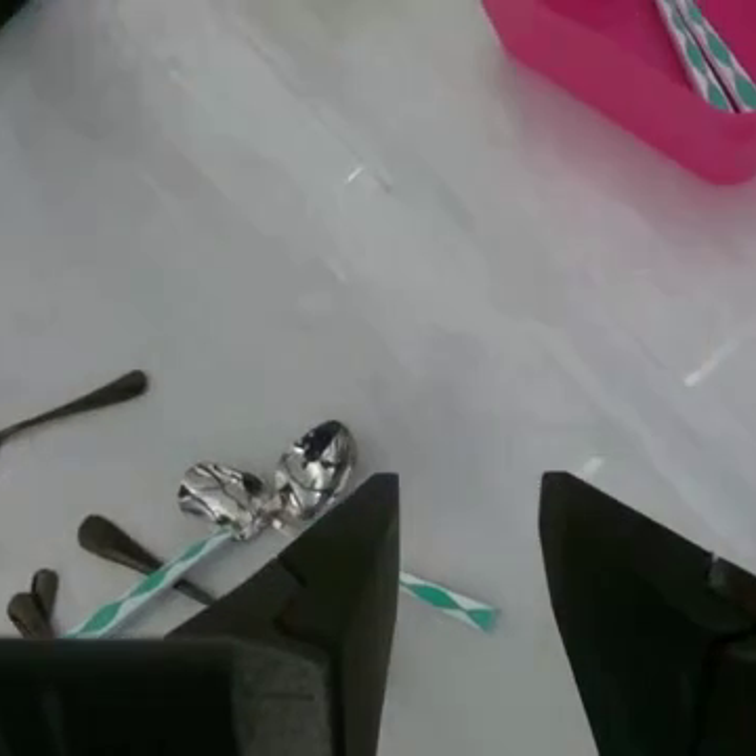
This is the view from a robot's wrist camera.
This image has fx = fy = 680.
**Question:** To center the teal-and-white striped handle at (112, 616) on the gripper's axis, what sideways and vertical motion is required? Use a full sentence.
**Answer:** To center the teal-and-white striped handle at (112, 616) on the tool axis, the gripper moves 16.5 centimetres left and 18.6 centimetres down.

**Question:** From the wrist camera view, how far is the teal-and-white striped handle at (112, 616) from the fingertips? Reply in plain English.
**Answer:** Straight-line range from the fingertips to the teal-and-white striped handle at (112, 616): 31.6 centimetres.

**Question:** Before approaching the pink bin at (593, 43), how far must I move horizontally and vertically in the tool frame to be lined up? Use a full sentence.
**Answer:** Aligning the claw with the pink bin at (593, 43) in the tool frame takes 7.5 centimetres right and 9.2 centimetres up.

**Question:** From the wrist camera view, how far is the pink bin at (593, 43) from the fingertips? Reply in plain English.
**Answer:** Straight-line range from the fingertips to the pink bin at (593, 43): 27.0 centimetres.

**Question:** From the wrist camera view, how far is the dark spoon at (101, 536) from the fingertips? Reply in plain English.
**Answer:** Straight-line range from the fingertips to the dark spoon at (101, 536): 33.6 centimetres.

